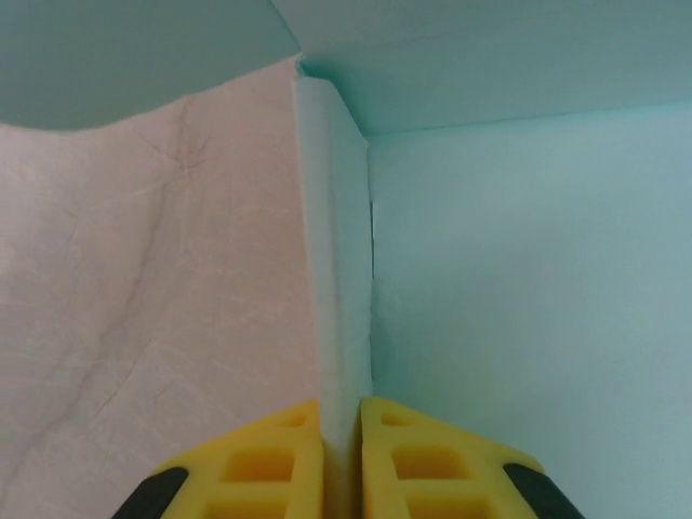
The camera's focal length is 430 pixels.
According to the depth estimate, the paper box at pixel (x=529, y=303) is 0.096 m from the camera.
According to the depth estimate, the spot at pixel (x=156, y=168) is 0.144 m from the camera.
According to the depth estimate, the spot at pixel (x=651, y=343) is 0.088 m from the camera.
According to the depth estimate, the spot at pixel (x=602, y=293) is 0.091 m from the camera.
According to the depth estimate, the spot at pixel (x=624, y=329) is 0.089 m from the camera.
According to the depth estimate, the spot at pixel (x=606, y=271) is 0.090 m from the camera.
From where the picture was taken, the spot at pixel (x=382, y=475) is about 0.061 m away.
